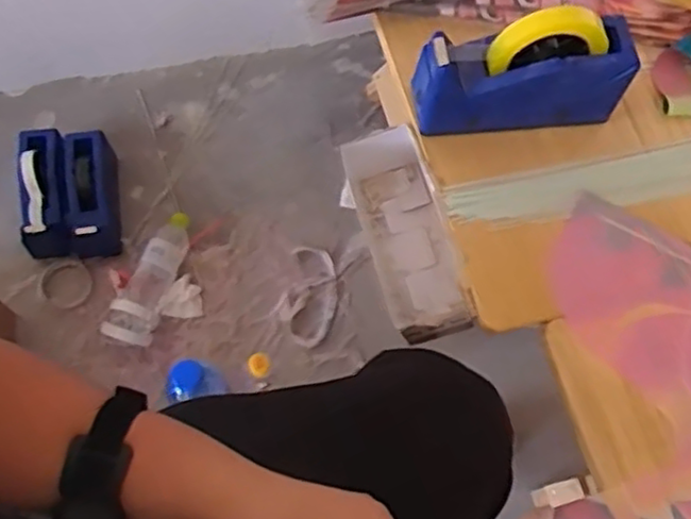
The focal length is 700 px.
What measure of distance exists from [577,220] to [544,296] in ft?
0.285

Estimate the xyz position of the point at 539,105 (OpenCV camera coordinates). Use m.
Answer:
(0.193, -0.152, 0.696)

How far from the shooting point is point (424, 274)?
2.598 feet

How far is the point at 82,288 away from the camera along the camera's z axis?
3.787 ft

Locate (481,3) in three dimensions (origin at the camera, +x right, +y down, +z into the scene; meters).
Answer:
(0.150, -0.282, 0.774)

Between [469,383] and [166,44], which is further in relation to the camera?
[166,44]

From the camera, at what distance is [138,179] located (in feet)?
4.084

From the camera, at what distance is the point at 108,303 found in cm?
113.3

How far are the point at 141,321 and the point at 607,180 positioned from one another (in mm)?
735

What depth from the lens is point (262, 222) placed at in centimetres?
122.4

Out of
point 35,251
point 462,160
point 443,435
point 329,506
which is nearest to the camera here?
point 329,506

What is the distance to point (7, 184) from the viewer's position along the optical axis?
123.7 cm

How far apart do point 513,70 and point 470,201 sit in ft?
0.431

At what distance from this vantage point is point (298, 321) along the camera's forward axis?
116.8cm

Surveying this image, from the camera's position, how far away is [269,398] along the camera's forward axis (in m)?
0.632

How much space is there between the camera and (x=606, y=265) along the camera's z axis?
68.2 centimetres

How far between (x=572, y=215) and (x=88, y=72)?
3.361 feet

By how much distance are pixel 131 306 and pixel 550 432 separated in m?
0.693

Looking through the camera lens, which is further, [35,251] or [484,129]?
[35,251]

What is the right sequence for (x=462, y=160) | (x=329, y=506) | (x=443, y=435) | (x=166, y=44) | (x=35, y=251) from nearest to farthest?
(x=329, y=506), (x=443, y=435), (x=462, y=160), (x=35, y=251), (x=166, y=44)

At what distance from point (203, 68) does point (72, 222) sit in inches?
16.43

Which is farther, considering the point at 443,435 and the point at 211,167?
the point at 211,167

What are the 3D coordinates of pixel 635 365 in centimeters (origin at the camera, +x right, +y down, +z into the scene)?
(27.1, 9.9, 65.6)
